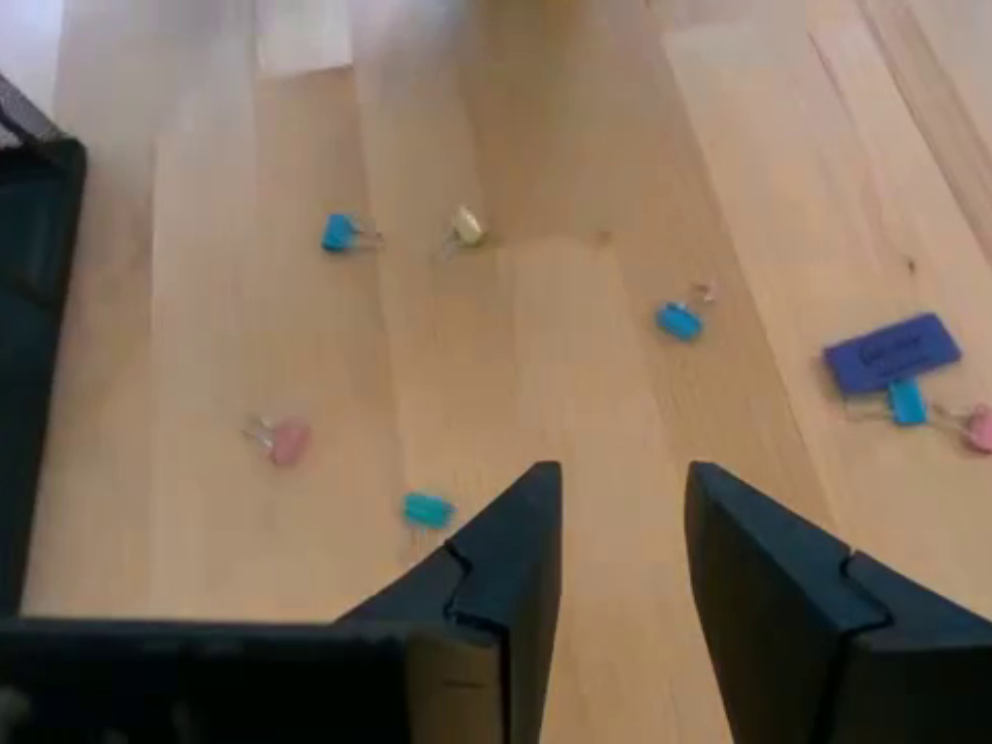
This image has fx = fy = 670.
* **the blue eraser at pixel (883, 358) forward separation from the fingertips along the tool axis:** 13.3 cm.
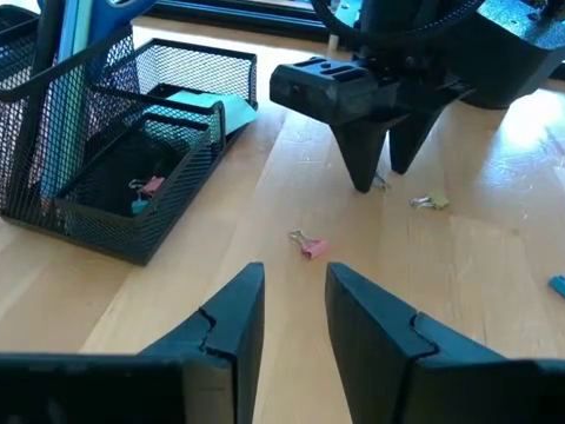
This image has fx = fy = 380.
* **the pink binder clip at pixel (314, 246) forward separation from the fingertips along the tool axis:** 12.4 cm.
